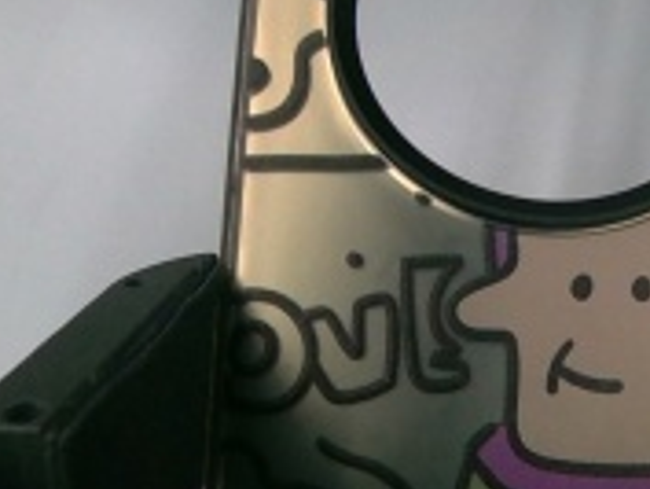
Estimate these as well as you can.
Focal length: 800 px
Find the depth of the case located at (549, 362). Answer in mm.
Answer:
82 mm.
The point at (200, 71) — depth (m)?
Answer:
0.270 m.
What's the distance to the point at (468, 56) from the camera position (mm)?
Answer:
236 mm.
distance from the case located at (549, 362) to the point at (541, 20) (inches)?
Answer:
6.9 in.
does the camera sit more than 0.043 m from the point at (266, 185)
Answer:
Yes.
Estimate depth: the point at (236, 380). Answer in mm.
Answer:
88 mm.
